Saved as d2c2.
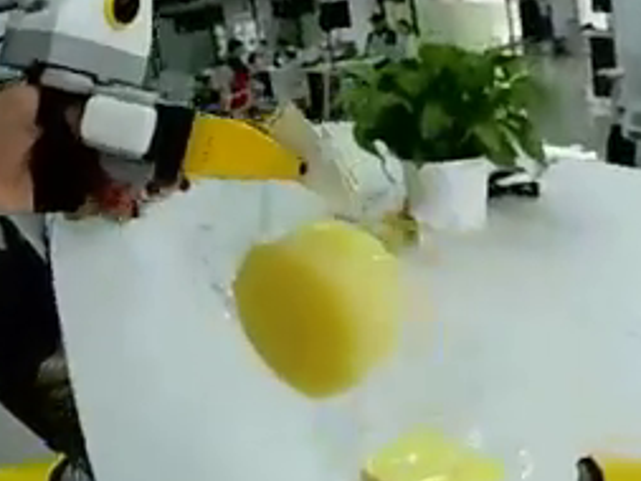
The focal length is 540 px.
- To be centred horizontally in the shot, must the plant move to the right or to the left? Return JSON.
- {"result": "left"}
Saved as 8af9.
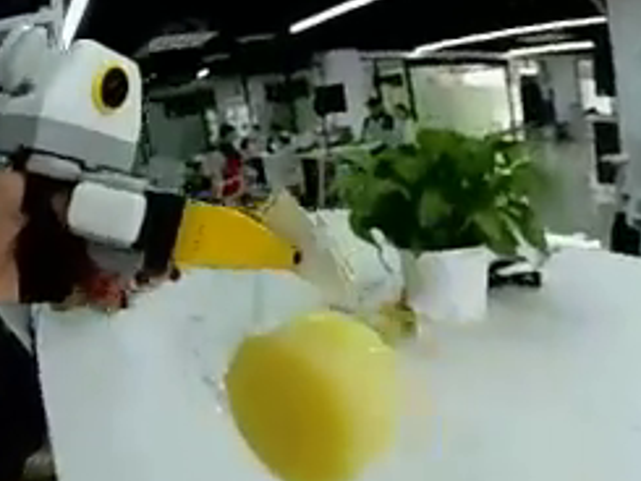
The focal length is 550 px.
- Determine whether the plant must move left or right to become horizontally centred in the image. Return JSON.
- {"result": "left"}
